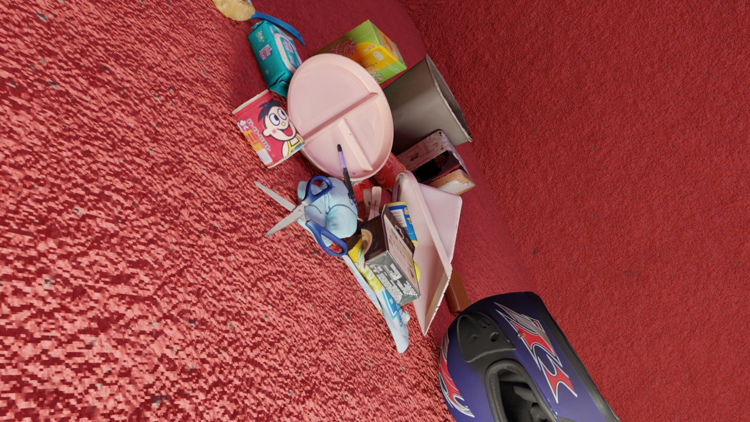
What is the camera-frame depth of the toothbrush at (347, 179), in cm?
92.2
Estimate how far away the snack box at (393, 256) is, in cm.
88.1
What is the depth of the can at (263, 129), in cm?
76.0
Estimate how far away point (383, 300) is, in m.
0.869
